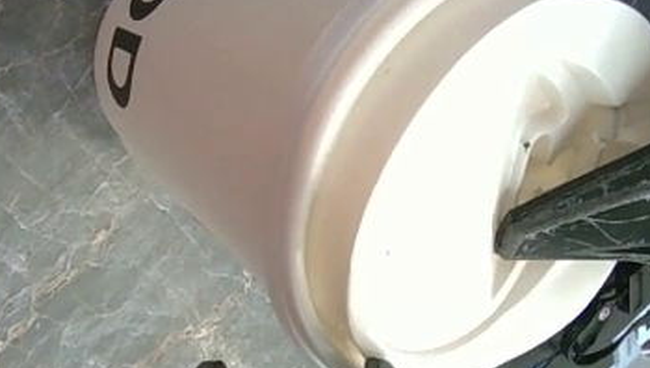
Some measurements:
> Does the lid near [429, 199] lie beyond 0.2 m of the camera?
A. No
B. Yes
A.
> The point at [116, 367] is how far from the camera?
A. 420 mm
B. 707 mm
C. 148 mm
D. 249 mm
D.
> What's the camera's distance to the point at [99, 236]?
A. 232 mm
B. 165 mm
A.
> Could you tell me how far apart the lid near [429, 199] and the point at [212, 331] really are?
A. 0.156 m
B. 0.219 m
A.
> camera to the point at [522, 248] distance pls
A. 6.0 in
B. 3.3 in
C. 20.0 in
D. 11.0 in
A.
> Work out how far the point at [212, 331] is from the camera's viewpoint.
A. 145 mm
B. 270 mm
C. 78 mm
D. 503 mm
B.
